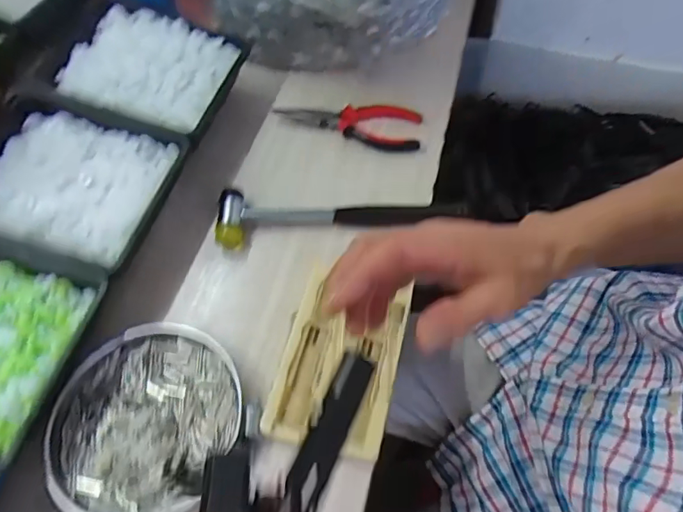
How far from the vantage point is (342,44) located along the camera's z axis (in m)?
0.501

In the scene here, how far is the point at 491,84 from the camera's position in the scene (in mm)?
739

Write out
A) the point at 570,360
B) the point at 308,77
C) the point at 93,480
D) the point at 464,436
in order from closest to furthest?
1. the point at 93,480
2. the point at 570,360
3. the point at 464,436
4. the point at 308,77

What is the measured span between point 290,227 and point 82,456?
0.798 ft

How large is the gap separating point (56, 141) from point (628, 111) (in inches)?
29.59

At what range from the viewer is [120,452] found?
14.57 inches

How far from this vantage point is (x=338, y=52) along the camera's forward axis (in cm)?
51.9

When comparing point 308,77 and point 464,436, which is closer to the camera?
point 464,436

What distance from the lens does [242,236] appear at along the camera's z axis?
0.459 m

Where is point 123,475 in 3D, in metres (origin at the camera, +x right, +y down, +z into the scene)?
(-0.155, 0.157, 0.359)

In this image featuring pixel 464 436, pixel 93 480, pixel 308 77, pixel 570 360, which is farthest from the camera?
pixel 308 77

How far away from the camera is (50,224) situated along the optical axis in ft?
1.388

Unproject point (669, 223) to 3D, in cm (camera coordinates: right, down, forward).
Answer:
(22.6, -2.3, 31.4)

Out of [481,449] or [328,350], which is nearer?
[328,350]

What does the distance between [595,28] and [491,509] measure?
631mm

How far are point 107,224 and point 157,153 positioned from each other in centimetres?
7.8

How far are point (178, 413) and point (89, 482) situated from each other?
70mm

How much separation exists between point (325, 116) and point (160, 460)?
35.5 cm

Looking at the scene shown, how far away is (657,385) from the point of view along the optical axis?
0.329 meters

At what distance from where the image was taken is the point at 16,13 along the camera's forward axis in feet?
2.067

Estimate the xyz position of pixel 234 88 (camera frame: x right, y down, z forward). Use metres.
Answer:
(-0.115, -0.183, 0.527)

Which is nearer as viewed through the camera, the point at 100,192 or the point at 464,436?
the point at 100,192

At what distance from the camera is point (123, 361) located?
1.298 feet
